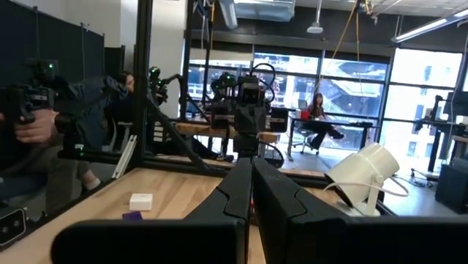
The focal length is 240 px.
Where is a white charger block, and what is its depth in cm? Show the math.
Position in the image: (140, 199)
Edge pixels: (129, 202), (151, 202)
Span in pixels = 151 − 129 = 22 px
Actual span ≈ 4.6 cm
Depth = focal length × actual span / span in pixels = 240 × 4.6 / 22 = 50.2 cm
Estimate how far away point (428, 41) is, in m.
3.817
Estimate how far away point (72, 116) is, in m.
0.773
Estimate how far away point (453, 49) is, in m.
3.798
